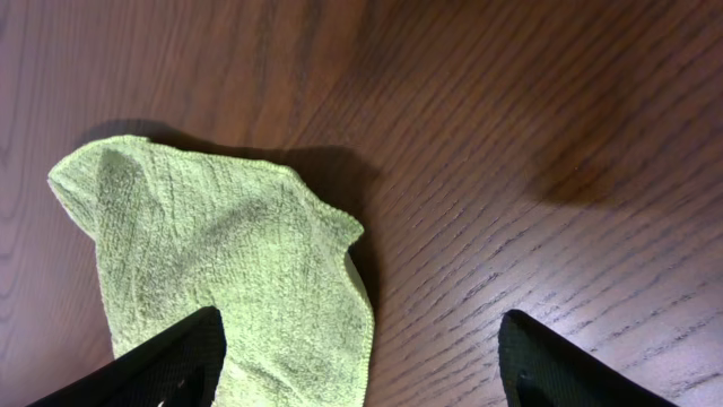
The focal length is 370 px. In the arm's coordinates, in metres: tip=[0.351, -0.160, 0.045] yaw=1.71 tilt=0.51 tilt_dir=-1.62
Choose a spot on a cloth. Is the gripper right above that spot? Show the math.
Cloth: pixel (215, 232)
Spot straight below the gripper: (430, 249)
Gap right in the image ≈ -0.116 m
Gap up in the image ≈ -0.016 m (as if seen from straight overhead; perspective puts the point's pixel above the landing spot)
Image right, in the arm's axes = (cos(yaw), sin(yaw)) = (cos(1.71), sin(1.71)) = (-0.139, 0.990)
Image up, in the arm's axes = (-sin(yaw), cos(yaw)) = (-0.990, -0.139)
Move = gap right × image right + gap up × image up = -0.116 × (-0.139, 0.990) + (-0.016) × (-0.990, -0.139) = (0.032, -0.113) m
Target = tip + move = (0.351, -0.160) + (0.032, -0.113) = (0.383, -0.273) m
Length of the move = √(0.032² + (-0.113)²) = 0.117 m
Lined up (within 0.02 m)? 0.117 ≥ 0.02, so no
